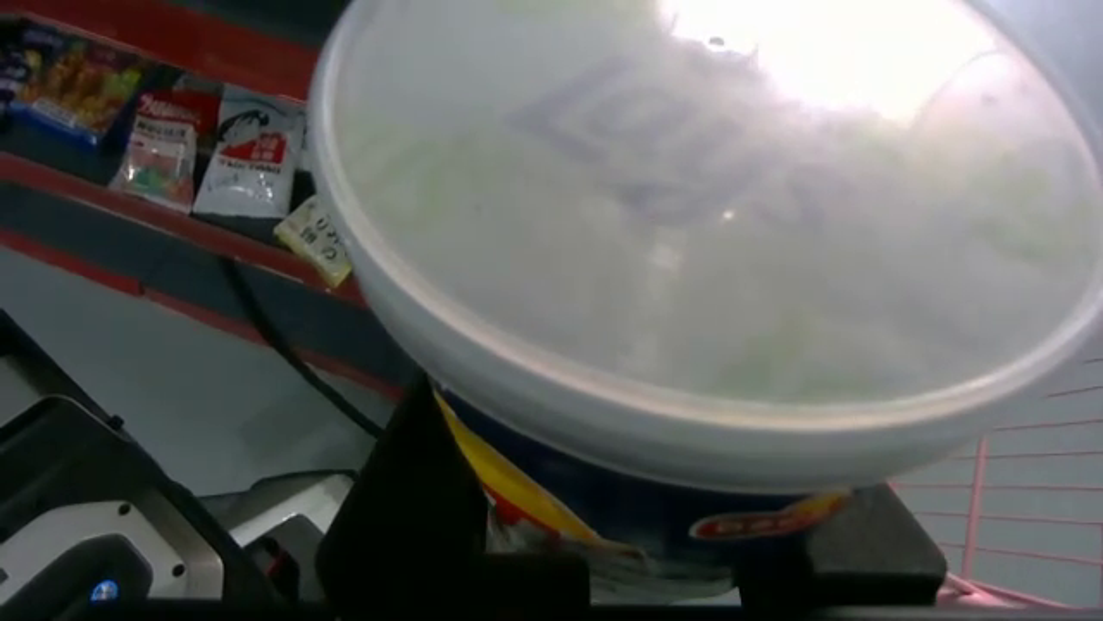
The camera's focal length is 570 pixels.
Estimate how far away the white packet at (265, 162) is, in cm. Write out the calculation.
Real size ≈ 11.4 cm
Edges: (216, 150), (294, 170)
Apparent size = √((294 − 216)² + (170 − 150)²) = 81 px
Distance = focal length × real size / apparent size = 570 × 11.4 / 81 = 80.2 cm
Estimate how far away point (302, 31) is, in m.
0.345
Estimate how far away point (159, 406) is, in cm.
115.8
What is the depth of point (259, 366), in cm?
118.2
